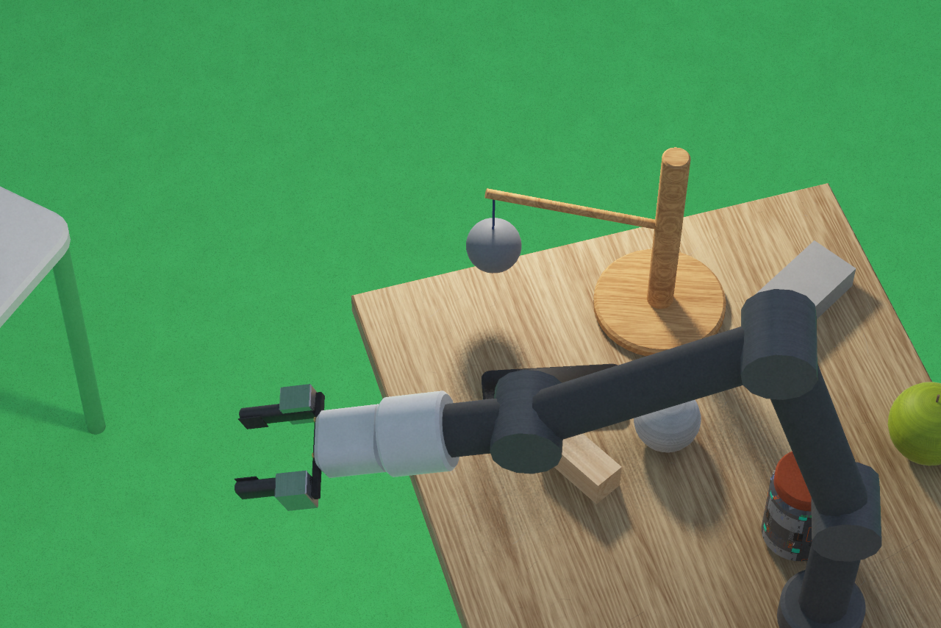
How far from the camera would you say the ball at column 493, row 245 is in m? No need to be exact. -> 2.4
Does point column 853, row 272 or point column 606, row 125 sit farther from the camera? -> point column 606, row 125
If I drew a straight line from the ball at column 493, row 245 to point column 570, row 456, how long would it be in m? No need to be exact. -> 0.2
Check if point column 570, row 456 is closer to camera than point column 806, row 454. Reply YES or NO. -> NO.
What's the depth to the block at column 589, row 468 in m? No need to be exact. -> 2.3
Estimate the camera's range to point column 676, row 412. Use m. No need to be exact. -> 2.3
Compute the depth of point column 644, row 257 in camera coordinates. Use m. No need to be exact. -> 2.5
